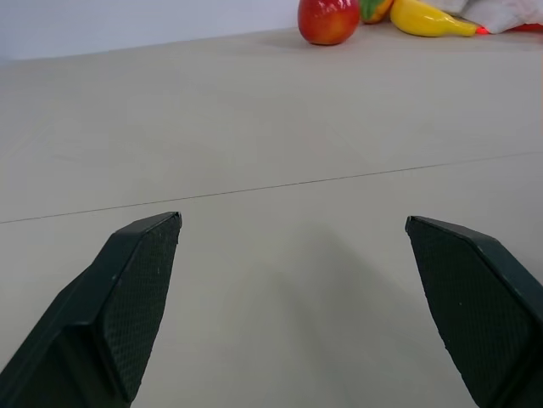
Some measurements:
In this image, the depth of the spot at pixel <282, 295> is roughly 14.0 centimeters.
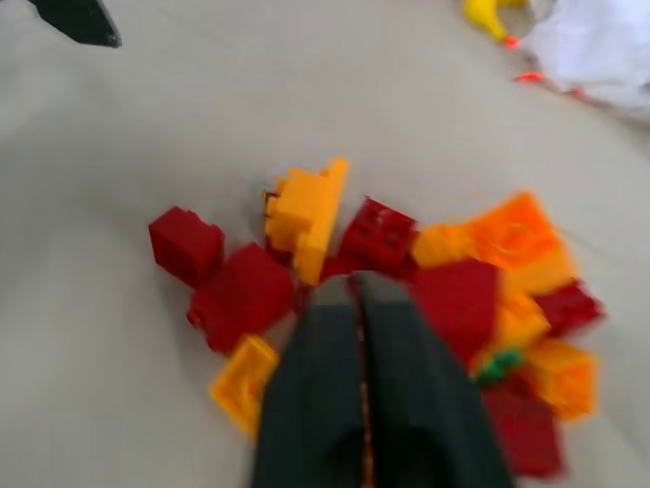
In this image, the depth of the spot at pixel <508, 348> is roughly 19.2 centimeters.
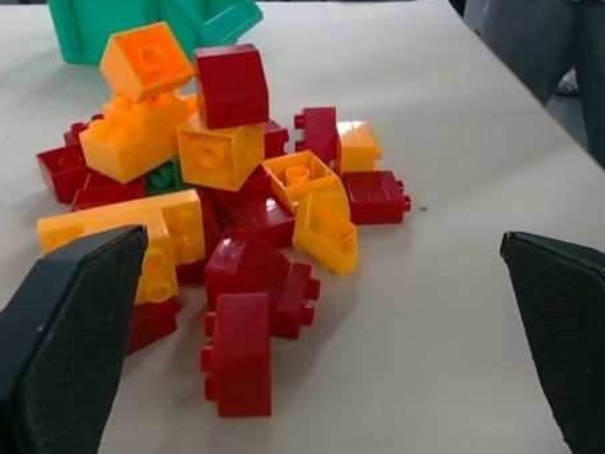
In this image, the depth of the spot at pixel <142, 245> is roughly 10.1 centimeters.
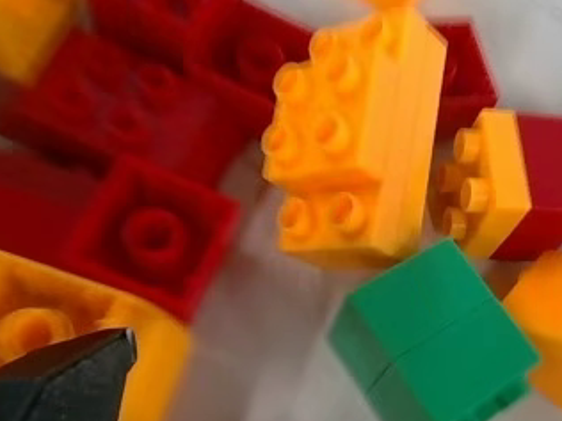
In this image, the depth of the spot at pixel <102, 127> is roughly 15.8 centimeters.
